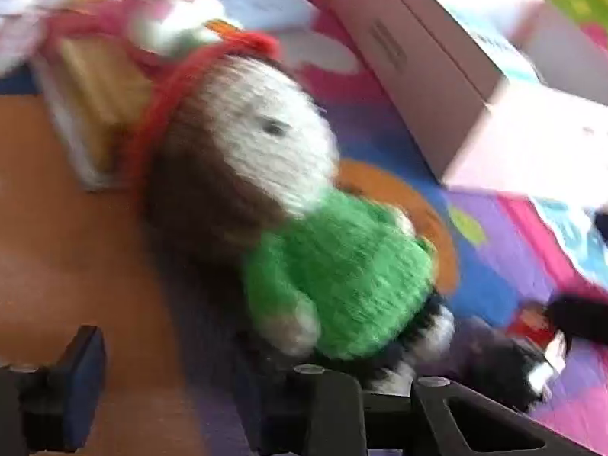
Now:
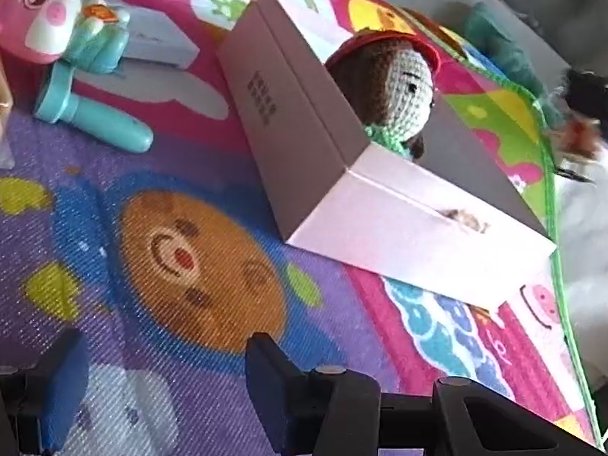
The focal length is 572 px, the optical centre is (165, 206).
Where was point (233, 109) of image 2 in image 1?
[362, 60]
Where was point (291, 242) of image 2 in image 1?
[447, 183]
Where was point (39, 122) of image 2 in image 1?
hidden
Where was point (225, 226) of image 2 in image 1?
[386, 182]
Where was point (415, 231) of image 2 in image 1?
[558, 152]
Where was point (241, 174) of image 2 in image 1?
[387, 125]
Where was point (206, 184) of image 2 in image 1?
[359, 143]
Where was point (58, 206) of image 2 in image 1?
hidden
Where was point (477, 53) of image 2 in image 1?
out of view
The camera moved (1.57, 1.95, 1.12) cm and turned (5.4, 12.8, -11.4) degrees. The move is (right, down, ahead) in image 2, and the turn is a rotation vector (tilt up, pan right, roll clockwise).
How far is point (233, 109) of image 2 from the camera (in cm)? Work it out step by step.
In image 1: (362, 60)
Lens distortion: too large to triangulate
Depth by eye ≈ 35.9 cm
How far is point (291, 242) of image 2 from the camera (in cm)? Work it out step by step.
In image 1: (447, 183)
Lens distortion: too large to triangulate
Depth by eye ≈ 27.3 cm
